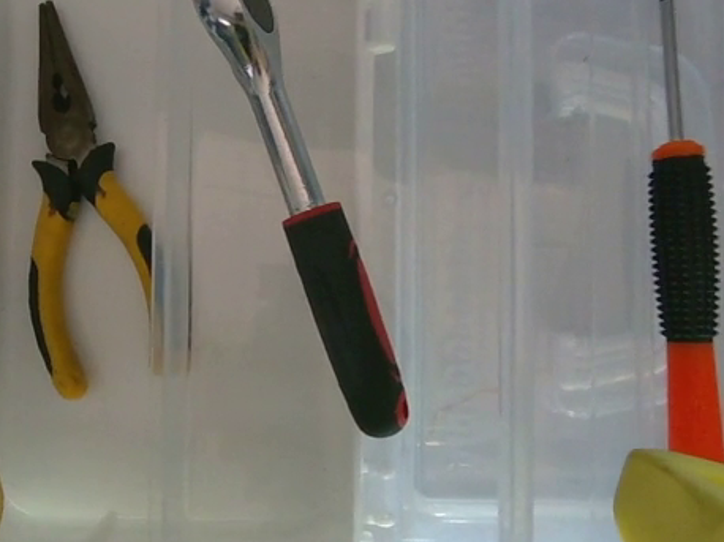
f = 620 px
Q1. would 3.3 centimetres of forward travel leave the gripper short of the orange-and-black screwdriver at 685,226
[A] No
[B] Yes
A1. [B] Yes

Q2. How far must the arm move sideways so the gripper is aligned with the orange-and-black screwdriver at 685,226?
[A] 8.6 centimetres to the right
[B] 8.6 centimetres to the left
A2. [A] 8.6 centimetres to the right

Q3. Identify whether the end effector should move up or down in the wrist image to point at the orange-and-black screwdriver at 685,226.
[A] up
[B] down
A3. [A] up

